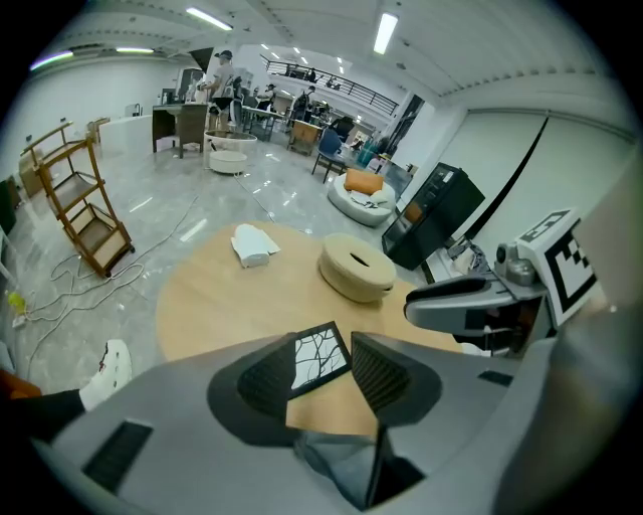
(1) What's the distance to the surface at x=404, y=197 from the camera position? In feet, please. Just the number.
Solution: 8.9
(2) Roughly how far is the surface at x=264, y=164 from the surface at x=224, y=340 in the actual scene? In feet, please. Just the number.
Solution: 8.4
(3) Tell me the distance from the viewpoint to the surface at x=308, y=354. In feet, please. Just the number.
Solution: 0.9
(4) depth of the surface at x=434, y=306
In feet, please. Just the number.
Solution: 0.4
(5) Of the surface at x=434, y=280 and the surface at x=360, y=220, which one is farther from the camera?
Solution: surface at x=360, y=220
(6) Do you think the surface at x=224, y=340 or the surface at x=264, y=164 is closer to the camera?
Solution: surface at x=224, y=340
